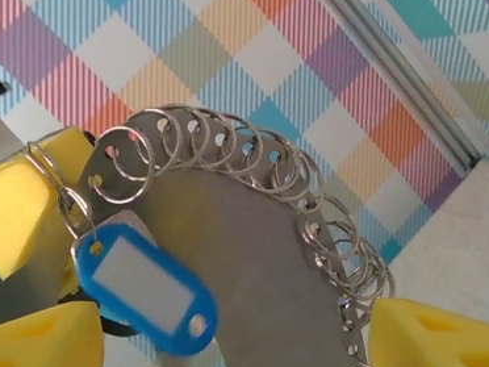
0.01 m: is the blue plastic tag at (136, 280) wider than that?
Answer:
Yes.
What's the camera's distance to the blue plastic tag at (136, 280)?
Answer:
Around 15.4 cm.
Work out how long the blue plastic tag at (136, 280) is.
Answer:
Around 5.1 cm.
